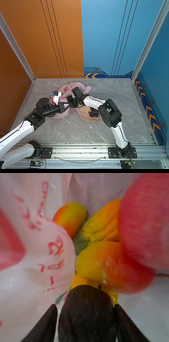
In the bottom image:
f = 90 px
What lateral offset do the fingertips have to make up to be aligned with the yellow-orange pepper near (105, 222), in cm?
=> 2.3cm to the right
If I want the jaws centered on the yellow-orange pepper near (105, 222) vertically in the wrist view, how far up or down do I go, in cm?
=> 7.0cm up
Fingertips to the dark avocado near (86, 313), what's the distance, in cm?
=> 2.5cm
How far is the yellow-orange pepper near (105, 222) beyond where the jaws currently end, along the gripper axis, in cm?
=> 4.7cm
